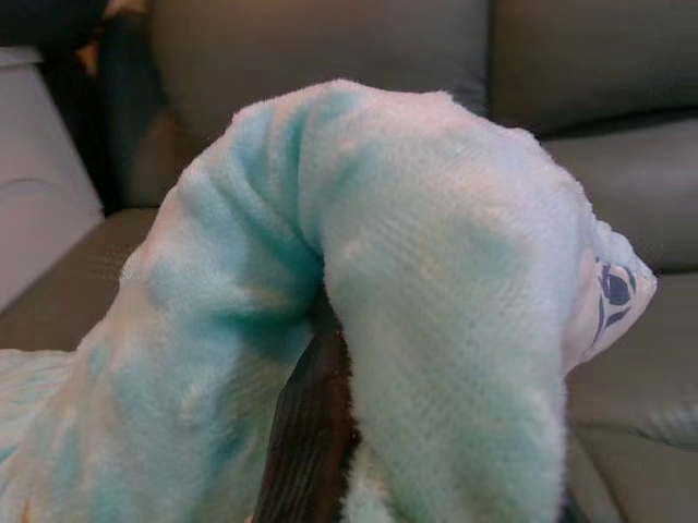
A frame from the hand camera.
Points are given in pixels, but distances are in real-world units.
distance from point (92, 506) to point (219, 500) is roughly 23 mm
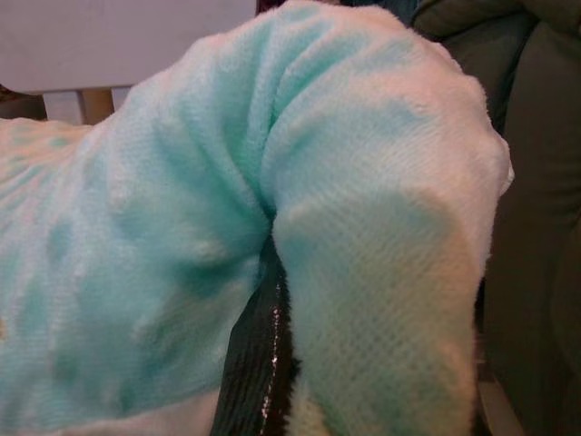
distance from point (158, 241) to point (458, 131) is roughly 63 mm
